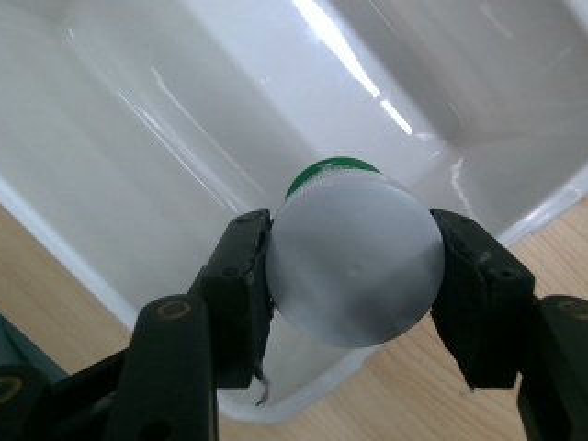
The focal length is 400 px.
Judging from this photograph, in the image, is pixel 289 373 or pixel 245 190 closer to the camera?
pixel 289 373

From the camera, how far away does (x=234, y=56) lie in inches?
9.53

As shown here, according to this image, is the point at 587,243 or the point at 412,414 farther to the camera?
the point at 412,414

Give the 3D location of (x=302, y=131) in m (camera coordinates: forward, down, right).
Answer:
(0.247, -0.055, 0.005)

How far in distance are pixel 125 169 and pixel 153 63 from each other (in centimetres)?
7.5

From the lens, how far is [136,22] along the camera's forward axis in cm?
24.4

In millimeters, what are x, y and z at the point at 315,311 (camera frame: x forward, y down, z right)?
(85, 19, 5)

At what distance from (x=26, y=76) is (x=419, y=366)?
0.29 metres

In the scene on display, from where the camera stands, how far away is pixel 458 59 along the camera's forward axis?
21.5cm

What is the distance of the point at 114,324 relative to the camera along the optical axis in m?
0.29

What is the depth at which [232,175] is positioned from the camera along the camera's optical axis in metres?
0.26

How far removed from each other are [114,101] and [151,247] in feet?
0.38

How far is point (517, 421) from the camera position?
276 millimetres

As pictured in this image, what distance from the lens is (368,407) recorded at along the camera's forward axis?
28.6cm

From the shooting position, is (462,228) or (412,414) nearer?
(462,228)

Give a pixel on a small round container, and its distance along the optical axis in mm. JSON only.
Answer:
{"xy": [351, 258], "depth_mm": 83}

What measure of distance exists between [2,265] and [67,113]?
0.15m

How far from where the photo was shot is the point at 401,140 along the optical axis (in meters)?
0.24
